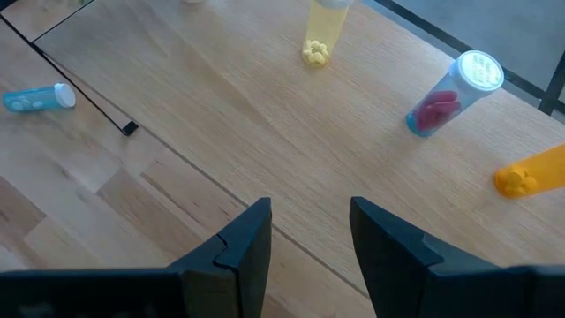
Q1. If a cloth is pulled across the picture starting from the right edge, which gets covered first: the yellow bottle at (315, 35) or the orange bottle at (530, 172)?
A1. the orange bottle

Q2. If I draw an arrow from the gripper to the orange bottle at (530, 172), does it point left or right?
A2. right

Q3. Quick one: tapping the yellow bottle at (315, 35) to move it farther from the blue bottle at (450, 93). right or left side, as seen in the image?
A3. right

